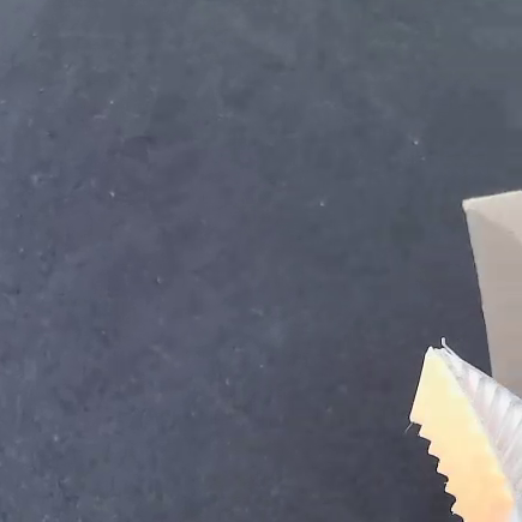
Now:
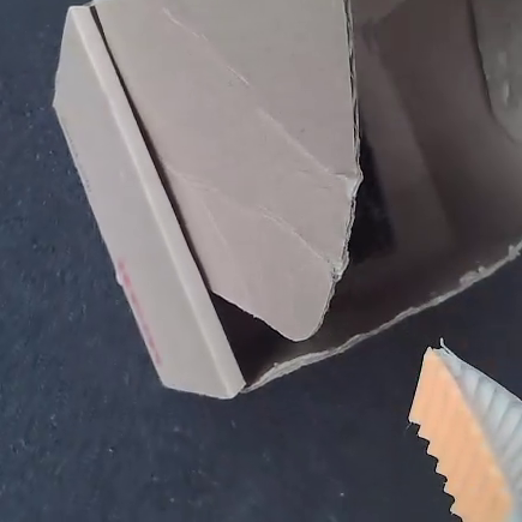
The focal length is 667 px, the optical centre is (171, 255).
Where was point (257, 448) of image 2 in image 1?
out of view
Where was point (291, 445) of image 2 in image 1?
out of view
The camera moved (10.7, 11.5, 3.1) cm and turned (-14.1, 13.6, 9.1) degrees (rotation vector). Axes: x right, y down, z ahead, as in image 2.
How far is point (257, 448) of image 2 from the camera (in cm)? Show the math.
Same point in image 1: out of view, so can't triangulate
Depth by eye ≈ 26.9 cm
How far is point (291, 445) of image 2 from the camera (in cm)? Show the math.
Same point in image 1: out of view, so can't triangulate
Depth by eye ≈ 27.3 cm
